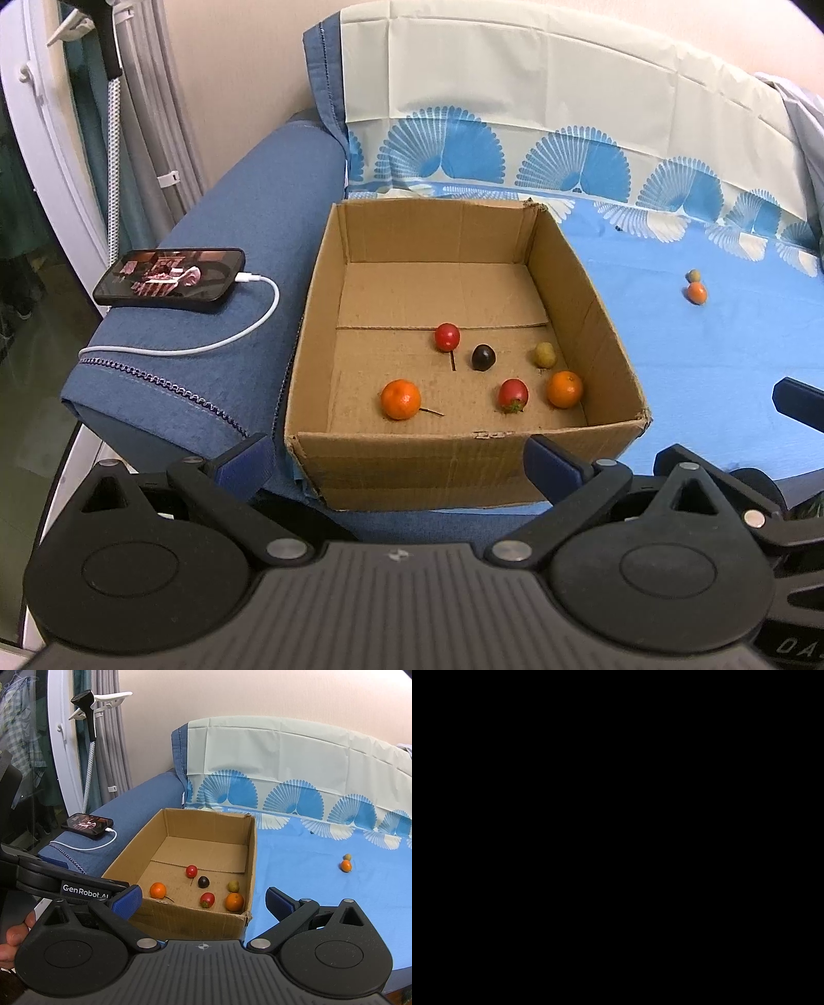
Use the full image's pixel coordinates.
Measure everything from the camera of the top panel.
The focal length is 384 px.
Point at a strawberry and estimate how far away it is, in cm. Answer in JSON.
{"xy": [513, 395], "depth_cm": 36.3}
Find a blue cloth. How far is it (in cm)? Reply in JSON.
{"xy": [695, 362], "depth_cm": 44.0}
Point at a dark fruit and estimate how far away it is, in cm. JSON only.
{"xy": [483, 357], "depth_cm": 40.6}
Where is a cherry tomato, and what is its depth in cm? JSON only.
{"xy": [447, 337], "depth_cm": 42.3}
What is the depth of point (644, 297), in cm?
53.0
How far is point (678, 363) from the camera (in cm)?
44.1
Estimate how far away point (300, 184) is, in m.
0.50
